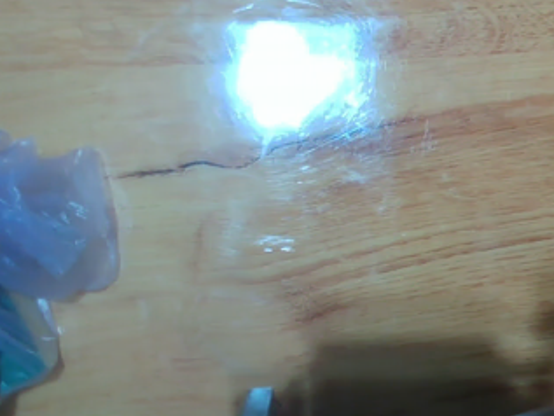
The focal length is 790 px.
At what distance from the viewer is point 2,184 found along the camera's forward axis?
35.2 cm

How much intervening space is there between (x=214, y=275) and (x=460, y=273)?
5.22 inches

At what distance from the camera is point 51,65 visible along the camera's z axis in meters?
0.427

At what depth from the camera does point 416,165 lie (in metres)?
0.421

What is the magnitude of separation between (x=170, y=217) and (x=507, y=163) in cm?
18.3

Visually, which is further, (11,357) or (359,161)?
(359,161)

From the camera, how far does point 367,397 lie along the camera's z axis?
42.6 centimetres

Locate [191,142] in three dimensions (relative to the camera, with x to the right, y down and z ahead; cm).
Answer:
(-4.6, -3.5, 42.6)

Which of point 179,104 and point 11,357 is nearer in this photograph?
point 11,357

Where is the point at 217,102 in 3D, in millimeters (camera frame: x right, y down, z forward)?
(-32, -57, 424)

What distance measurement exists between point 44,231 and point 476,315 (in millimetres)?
225

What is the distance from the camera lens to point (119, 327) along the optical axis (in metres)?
0.430

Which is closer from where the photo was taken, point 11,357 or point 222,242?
point 11,357

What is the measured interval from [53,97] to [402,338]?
0.228 meters

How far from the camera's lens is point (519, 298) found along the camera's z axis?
1.380 ft

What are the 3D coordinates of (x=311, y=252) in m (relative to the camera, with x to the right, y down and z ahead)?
(0.019, 0.024, 0.424)

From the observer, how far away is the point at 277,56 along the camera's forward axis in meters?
0.422

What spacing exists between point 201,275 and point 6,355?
104 millimetres

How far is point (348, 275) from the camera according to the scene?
424mm

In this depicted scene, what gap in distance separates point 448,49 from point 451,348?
16.0cm

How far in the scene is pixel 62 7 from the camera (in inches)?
16.78
